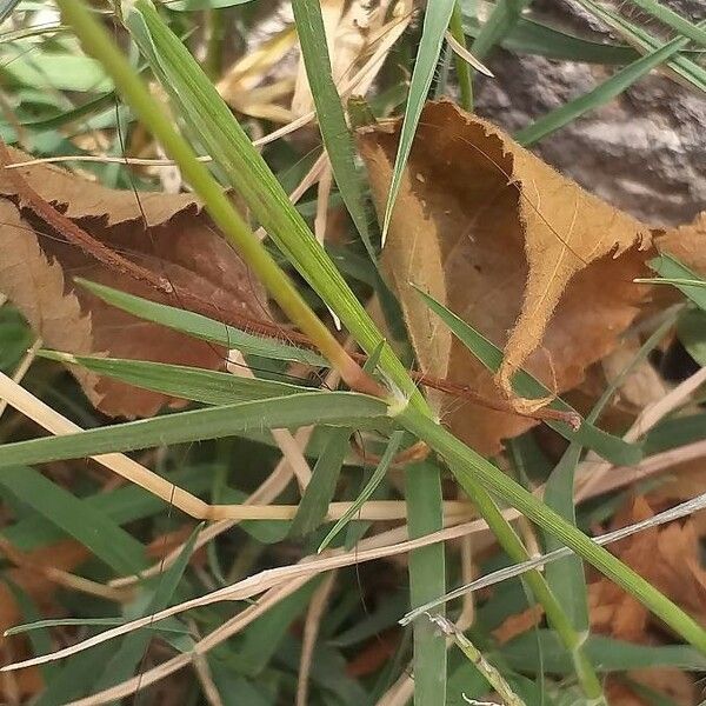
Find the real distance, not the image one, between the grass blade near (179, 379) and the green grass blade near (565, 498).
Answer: Around 6.2 cm
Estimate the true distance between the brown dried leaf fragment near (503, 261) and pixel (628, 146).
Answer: Around 3.8 cm
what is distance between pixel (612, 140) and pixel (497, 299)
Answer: Around 4.0 cm
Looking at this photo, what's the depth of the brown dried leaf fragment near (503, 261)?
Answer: Around 18.0 cm
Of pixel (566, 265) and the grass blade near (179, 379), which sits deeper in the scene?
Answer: Pixel (566, 265)
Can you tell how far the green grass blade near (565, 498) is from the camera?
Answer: Around 17.9 cm
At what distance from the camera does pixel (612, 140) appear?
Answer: Around 20.4 cm
